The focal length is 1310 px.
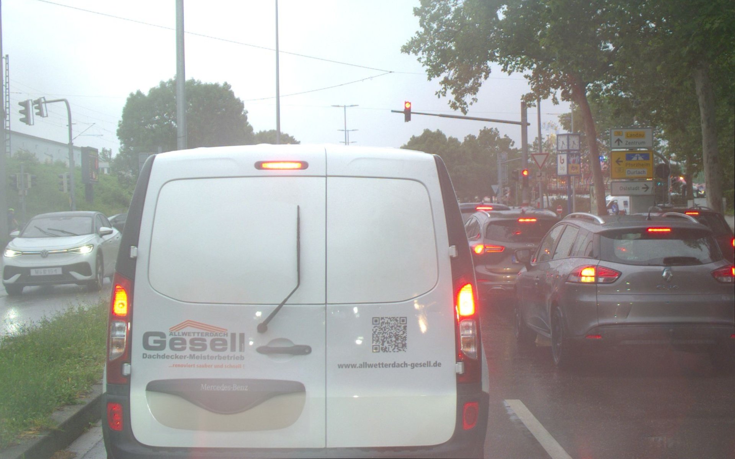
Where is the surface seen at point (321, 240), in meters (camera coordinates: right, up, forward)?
(-0.19, -0.07, 5.62)

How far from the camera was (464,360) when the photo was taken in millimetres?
5629

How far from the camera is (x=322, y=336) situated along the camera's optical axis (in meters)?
5.61

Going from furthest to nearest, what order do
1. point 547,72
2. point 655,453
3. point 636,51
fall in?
point 547,72 > point 636,51 > point 655,453

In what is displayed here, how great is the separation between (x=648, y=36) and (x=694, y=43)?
347 cm

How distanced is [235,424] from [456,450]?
954mm

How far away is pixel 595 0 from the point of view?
3487cm

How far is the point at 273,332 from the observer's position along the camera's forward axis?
5.55 meters

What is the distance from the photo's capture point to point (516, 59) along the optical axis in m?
46.0

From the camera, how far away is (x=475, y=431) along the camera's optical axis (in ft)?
18.5

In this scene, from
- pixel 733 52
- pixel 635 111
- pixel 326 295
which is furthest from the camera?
pixel 635 111

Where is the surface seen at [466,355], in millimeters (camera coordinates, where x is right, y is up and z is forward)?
(434, -558, 5642)

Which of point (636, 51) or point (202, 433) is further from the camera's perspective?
point (636, 51)

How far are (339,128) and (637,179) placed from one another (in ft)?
128

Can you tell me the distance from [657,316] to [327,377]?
255 inches

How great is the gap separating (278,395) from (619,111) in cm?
3921

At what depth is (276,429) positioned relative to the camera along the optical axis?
18.1 ft

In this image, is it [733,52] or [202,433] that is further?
[733,52]

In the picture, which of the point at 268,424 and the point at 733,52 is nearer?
the point at 268,424

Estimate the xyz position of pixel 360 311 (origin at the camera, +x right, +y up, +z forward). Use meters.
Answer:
(-0.02, -0.37, 5.62)

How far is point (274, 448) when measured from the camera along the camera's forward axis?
18.3 feet

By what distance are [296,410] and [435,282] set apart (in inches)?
31.6

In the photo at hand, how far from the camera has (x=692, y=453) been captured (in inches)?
450
